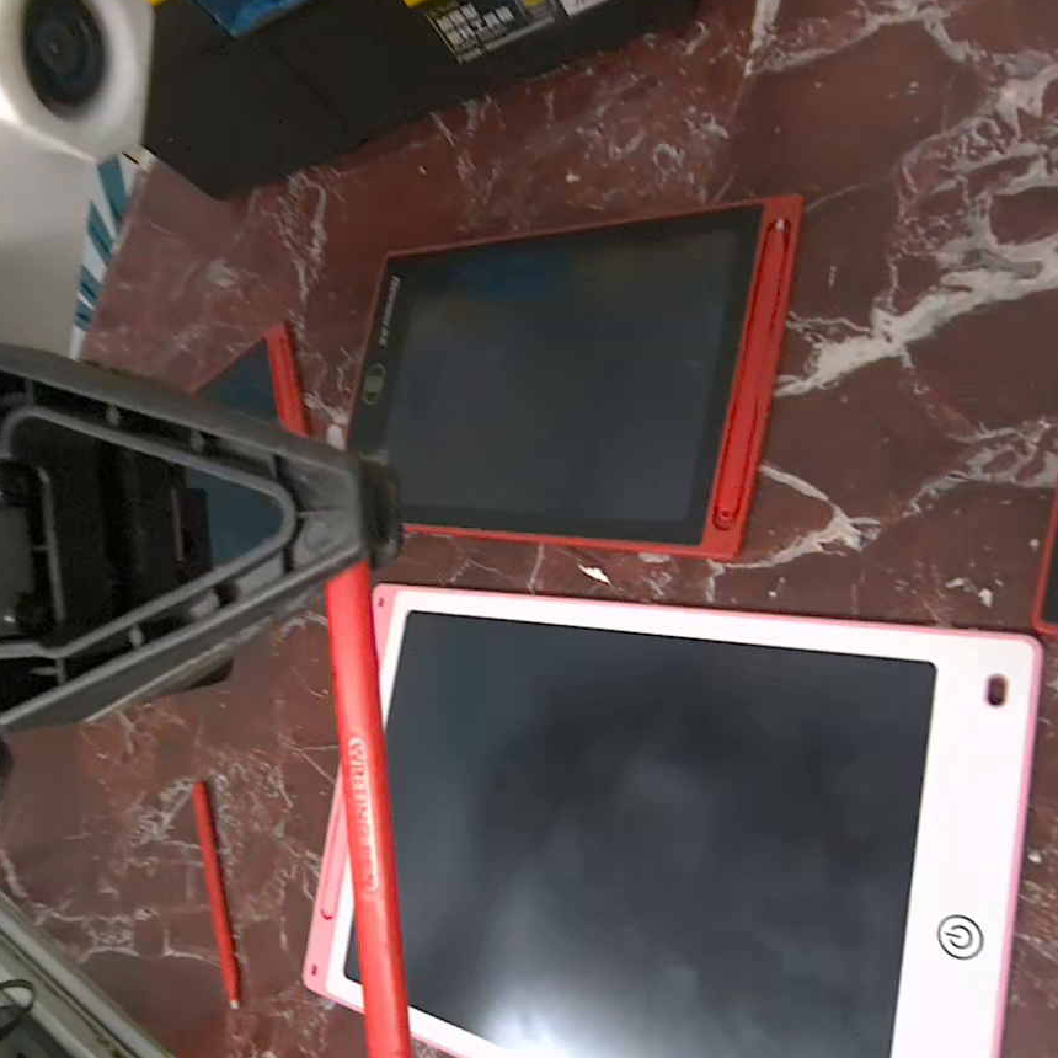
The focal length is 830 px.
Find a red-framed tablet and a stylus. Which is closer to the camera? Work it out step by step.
Red-framed tablet: at (566, 370), depth: about 38.4 cm
Stylus: at (206, 827), depth: about 45.9 cm
Depths: 38.4 < 45.9
Closer: red-framed tablet
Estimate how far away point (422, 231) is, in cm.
45.2
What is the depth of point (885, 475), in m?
0.307
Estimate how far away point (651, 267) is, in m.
0.369
